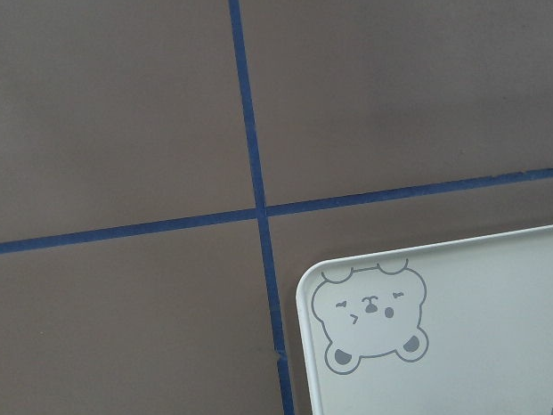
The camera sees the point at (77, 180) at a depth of 38.3 centimeters.
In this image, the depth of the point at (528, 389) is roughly 40.8 centimeters.
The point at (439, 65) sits 41.8 centimeters from the camera.
